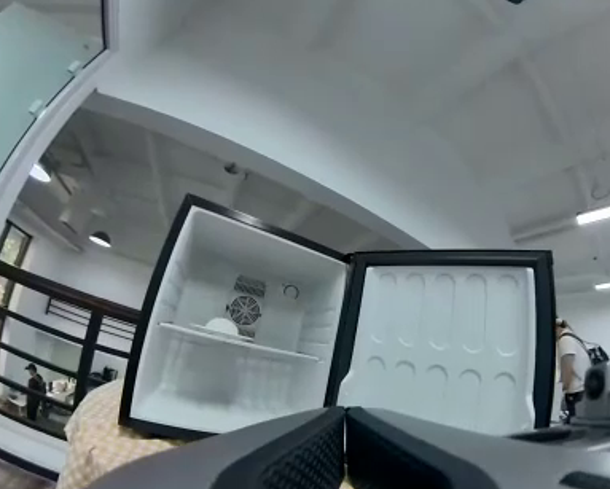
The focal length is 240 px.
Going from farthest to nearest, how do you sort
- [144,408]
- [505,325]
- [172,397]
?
1. [172,397]
2. [144,408]
3. [505,325]

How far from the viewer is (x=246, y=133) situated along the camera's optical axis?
1.648 metres

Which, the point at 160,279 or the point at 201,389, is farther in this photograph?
the point at 201,389

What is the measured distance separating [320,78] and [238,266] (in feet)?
6.885

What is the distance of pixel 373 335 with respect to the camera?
1.448 feet

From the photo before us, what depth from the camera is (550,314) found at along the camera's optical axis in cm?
26.9

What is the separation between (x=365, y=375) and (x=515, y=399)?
276 millimetres

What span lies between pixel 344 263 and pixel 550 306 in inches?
17.12

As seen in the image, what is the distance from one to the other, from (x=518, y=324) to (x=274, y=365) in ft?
1.965

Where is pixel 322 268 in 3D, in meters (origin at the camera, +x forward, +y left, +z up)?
(0.610, -0.044, -0.060)

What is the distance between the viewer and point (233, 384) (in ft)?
1.863

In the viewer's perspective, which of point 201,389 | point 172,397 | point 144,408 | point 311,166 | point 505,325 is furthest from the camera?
point 311,166

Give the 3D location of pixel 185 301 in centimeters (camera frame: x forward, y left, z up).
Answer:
(59.7, 31.7, -14.1)

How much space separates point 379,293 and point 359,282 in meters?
0.053

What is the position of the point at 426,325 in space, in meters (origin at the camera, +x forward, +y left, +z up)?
(0.393, -0.225, -0.147)

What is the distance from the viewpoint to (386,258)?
0.500 m

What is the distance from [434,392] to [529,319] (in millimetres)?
212

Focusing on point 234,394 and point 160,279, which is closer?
point 160,279

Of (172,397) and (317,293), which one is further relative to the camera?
(317,293)

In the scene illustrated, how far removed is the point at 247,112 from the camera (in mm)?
1697

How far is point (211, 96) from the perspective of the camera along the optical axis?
1622 millimetres

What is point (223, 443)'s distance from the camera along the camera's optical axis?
2.46 inches

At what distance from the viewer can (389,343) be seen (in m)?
0.416
